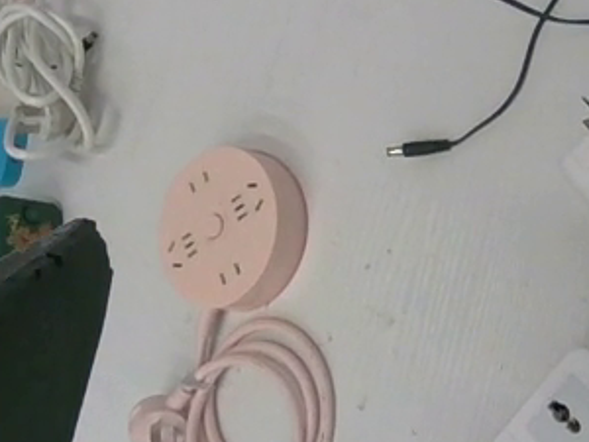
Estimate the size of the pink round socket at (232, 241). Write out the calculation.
Real size ≈ 9.5 cm
Endpoints: (228, 307), (238, 148)
Size in the image = √((238 - 228)² + (307 - 148)²) = 159 px
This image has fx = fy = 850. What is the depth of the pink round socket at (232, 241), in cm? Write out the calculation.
Depth = focal length × real size / size in the image = 850 × 9.5 / 159 = 50.8 cm
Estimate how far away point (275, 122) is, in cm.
54.6
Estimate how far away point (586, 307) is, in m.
0.41
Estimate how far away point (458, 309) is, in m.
0.45
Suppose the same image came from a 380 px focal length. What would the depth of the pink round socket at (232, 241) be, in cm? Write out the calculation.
Depth = focal length × real size / size in the image = 380 × 9.5 / 159 = 22.7 cm
